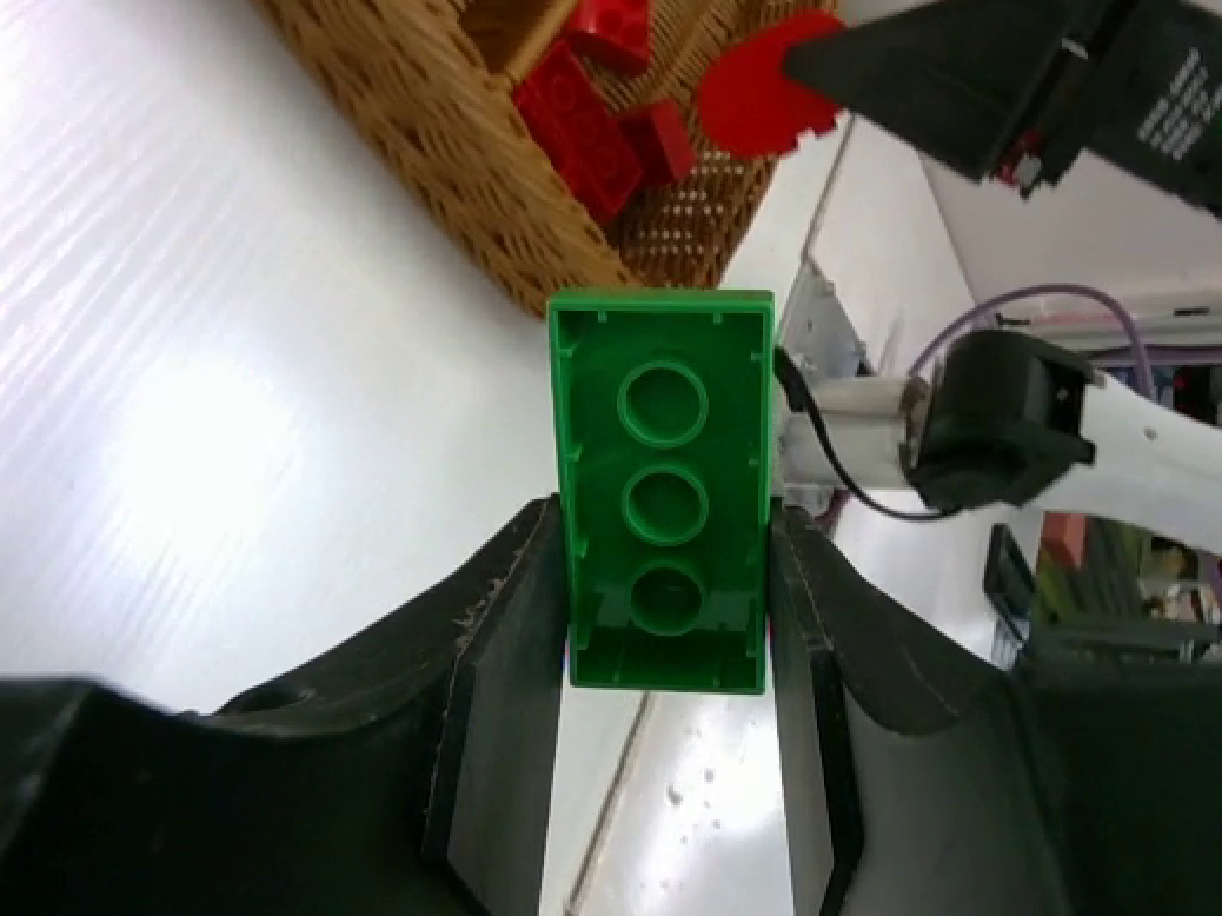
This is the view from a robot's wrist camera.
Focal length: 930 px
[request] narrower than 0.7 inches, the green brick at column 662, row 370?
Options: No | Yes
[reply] No
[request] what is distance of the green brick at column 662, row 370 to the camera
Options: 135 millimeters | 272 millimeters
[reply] 135 millimeters
